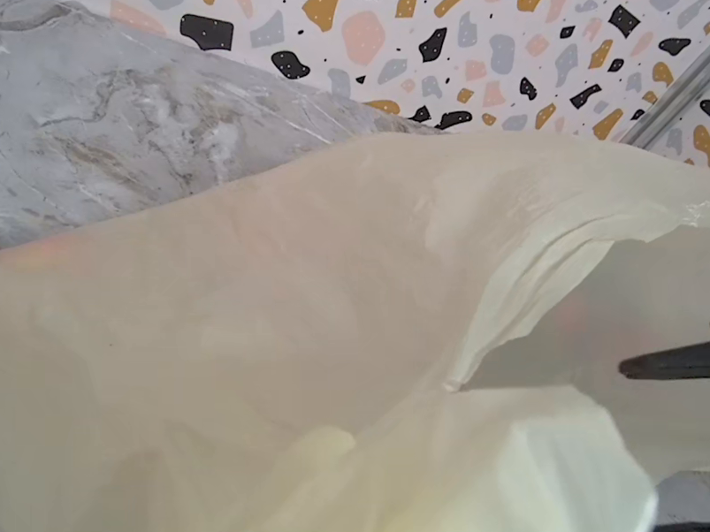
Need depth of the surface at (629, 22) from the camera. 30.8 inches.
At what distance from the camera does the surface at (262, 90) appear? Roughly 24.3 inches from the viewpoint.
Give me the direct distance from the surface at (629, 22) to the surface at (81, 14). That's roughly 25.6 inches.
How far does the surface at (399, 55) sit from the surface at (452, 31)? 2.7 inches or so.
which is deeper the surface at (578, 117) or the surface at (399, 55) Looks like the surface at (578, 117).
How far back is the surface at (452, 31) relative to the surface at (131, 151), as seen by the camera? Approximately 10.0 inches.
Determine whether the surface at (81, 14) is positioned at a distance of less than 40 inches from the camera. True or false? True
